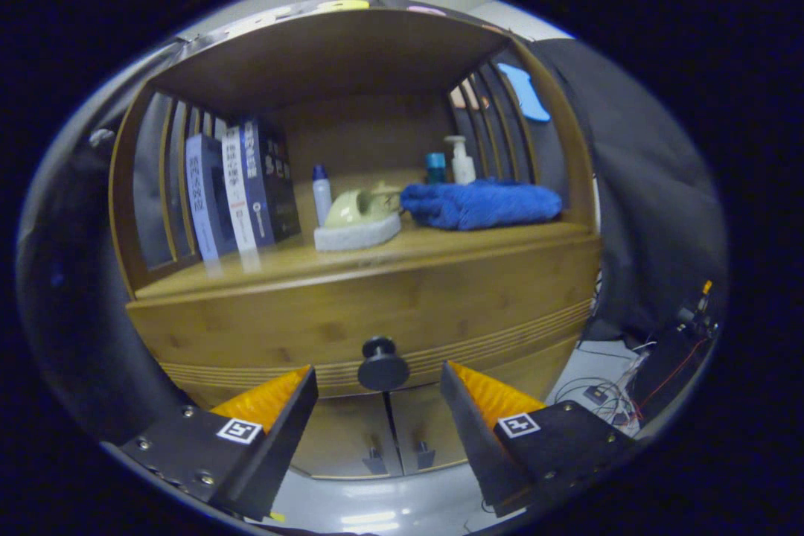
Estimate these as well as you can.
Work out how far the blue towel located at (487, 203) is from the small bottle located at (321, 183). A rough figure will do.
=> approximately 29 cm
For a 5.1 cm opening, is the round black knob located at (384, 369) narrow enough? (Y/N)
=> Y
